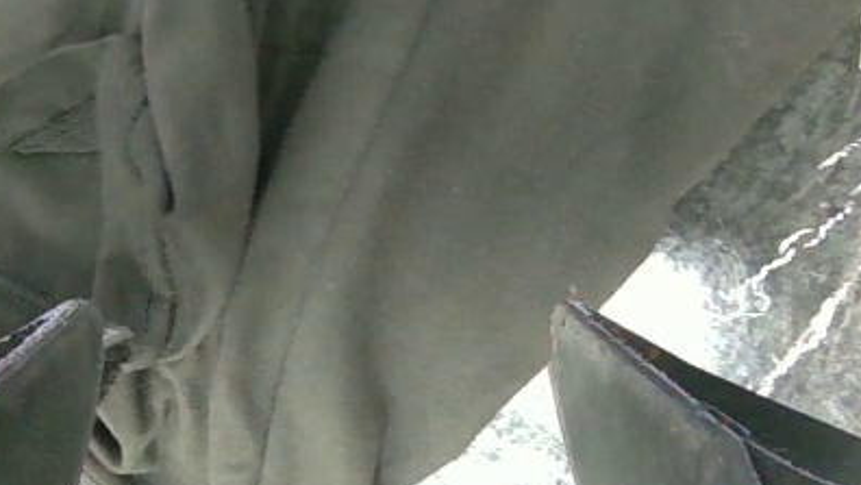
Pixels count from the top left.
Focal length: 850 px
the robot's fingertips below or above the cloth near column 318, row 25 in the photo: below
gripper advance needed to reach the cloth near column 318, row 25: 7.0 centimetres
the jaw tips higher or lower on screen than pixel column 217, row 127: lower
